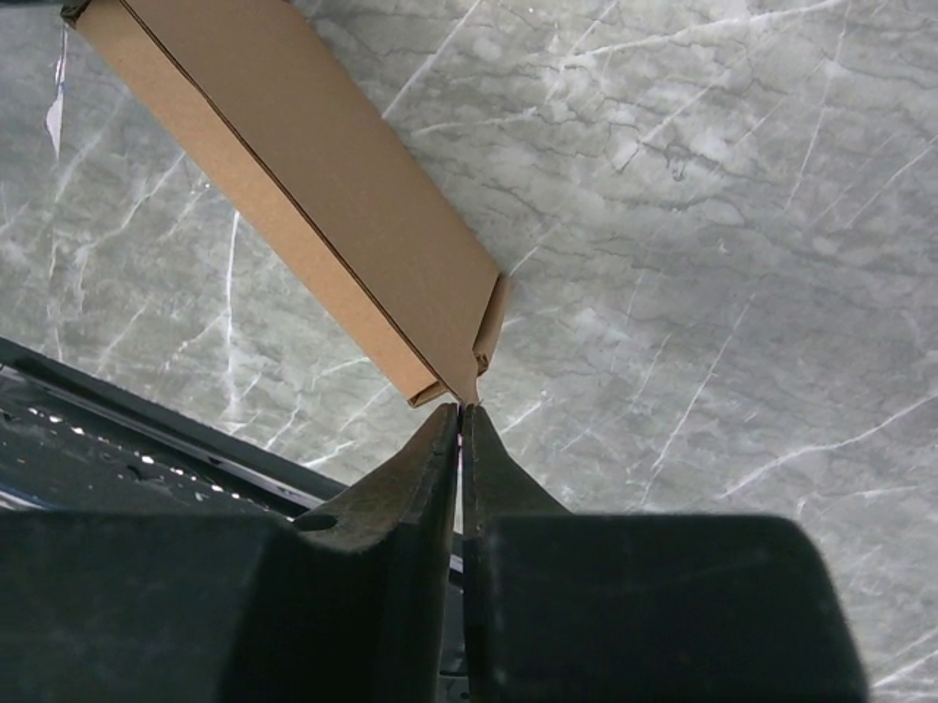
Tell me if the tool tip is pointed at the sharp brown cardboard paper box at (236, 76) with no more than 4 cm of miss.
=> no
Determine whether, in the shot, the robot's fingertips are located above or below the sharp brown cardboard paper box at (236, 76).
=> below
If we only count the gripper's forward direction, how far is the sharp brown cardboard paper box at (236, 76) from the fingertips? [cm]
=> 6.8 cm
